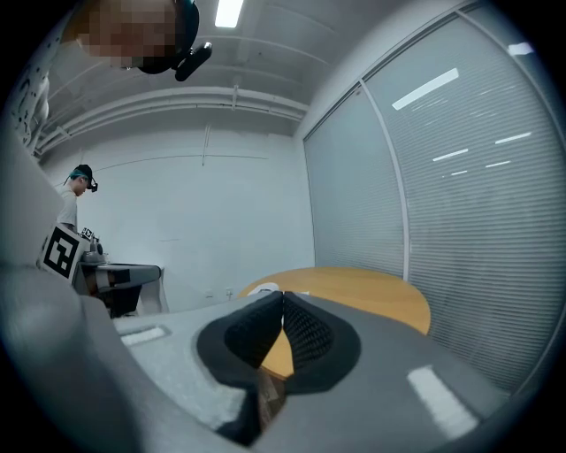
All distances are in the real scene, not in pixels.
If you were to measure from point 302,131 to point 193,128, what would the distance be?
1.663 metres

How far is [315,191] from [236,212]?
1050 millimetres

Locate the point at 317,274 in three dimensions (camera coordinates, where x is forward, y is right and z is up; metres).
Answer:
(0.967, 0.258, -0.364)

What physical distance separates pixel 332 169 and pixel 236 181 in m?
1.224

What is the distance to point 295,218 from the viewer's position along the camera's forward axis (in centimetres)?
194.8

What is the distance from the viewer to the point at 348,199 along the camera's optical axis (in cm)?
117.2

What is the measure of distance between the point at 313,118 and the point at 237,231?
6.092 ft

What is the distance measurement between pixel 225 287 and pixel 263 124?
2570 millimetres

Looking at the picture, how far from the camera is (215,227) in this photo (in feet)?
5.093

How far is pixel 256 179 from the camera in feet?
5.896

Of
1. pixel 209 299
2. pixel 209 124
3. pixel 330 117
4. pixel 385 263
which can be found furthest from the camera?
pixel 209 124

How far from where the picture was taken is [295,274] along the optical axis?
1.012 m

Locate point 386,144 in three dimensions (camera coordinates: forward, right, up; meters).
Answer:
(0.759, 0.772, 0.618)

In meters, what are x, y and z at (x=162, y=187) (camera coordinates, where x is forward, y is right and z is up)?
(1.320, -1.561, 0.511)

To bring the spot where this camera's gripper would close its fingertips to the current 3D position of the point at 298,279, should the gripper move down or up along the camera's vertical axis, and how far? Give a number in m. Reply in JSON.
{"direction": "down", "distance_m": 0.318}

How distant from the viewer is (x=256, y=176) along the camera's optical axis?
1798 millimetres

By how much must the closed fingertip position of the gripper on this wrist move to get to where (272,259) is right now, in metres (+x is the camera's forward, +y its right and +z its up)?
(1.668, -0.145, -0.392)

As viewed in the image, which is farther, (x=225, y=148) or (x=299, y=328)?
(x=225, y=148)

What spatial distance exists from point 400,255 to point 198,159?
93.74 inches

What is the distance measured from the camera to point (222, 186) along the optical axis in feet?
5.307

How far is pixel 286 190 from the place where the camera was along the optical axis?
1940 mm

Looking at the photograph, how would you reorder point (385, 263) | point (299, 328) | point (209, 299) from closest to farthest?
1. point (299, 328)
2. point (385, 263)
3. point (209, 299)

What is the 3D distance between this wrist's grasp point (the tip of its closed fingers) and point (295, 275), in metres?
0.943

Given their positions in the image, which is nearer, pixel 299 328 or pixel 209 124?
pixel 299 328

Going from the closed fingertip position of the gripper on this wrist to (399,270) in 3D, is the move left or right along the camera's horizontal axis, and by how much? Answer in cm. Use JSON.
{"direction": "right", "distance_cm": 81.9}

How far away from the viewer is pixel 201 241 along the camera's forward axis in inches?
58.23
